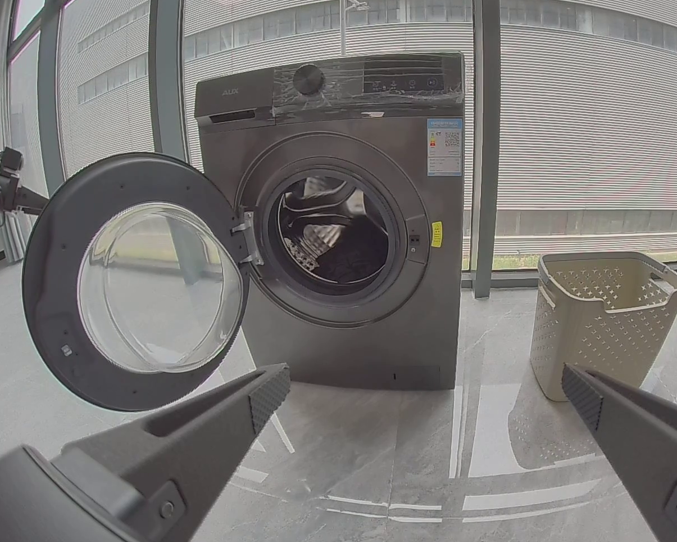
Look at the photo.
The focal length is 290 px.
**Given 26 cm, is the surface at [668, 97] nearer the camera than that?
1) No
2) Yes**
1

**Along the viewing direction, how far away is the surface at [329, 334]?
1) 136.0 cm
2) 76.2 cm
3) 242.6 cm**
2

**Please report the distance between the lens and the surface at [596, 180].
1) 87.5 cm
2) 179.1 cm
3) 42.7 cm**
1

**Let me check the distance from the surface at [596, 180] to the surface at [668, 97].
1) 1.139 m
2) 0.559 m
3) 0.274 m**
2

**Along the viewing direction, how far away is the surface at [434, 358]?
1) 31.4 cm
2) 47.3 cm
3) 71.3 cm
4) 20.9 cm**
3

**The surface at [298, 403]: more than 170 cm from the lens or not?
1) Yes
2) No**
2

